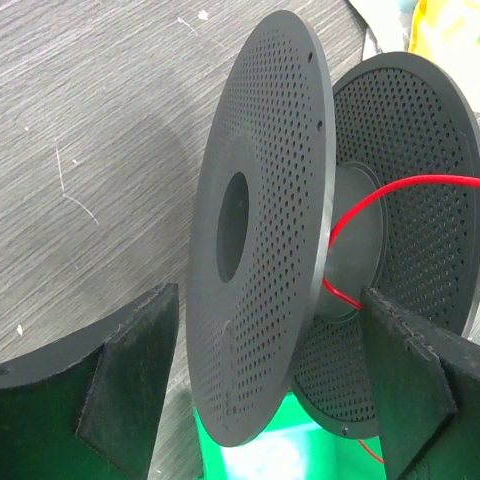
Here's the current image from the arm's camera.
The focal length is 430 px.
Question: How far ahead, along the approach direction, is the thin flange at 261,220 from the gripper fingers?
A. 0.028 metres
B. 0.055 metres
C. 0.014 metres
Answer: A. 0.028 metres

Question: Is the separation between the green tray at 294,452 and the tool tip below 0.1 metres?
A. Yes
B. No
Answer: B. No

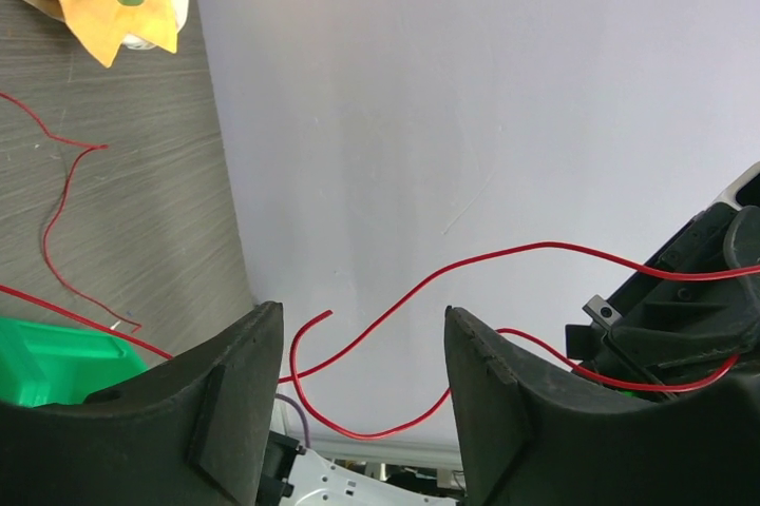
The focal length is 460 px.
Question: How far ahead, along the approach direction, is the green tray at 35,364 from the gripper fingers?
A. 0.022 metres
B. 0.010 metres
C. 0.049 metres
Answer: C. 0.049 metres

